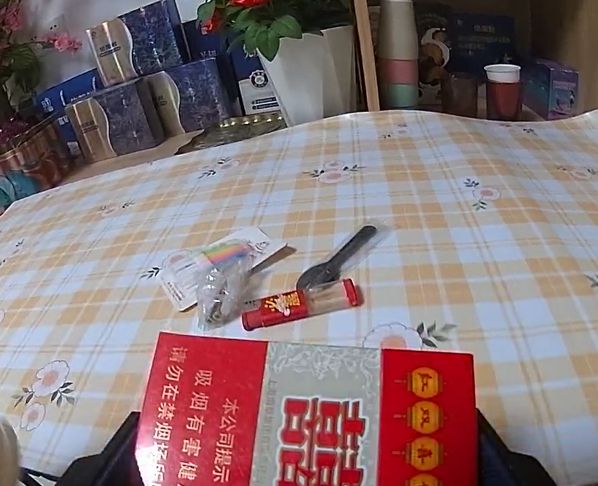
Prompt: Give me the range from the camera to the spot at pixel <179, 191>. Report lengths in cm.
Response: Estimated at 53.5 centimeters.

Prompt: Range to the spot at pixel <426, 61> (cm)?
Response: Looks like 74.9 centimeters.

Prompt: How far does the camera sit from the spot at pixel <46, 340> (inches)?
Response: It's 12.5 inches away.

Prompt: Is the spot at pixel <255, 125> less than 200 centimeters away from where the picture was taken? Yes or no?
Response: yes

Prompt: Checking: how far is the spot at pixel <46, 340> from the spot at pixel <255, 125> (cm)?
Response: About 62.4 centimeters, straight-line.

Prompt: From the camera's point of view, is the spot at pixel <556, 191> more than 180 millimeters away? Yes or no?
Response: yes

